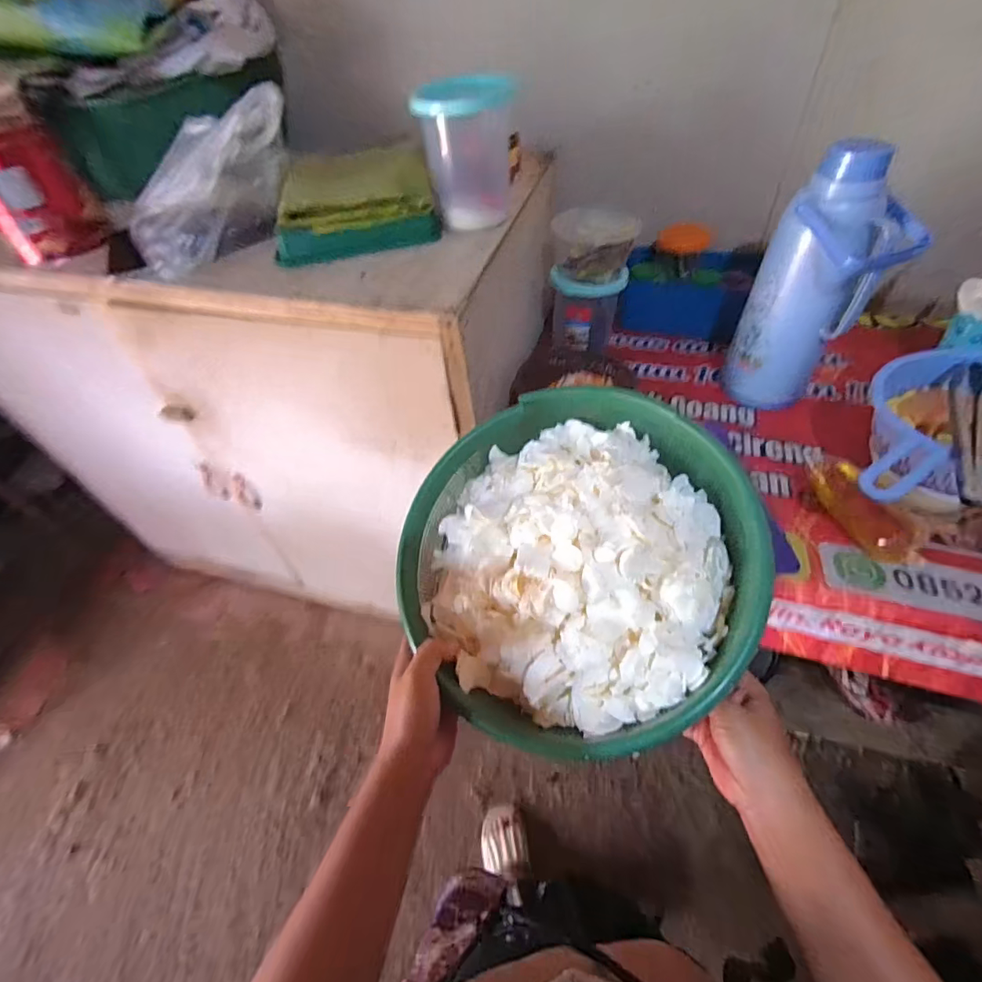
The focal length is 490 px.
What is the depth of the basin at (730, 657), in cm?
45.5
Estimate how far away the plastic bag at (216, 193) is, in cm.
67.9
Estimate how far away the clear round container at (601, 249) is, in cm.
85.9
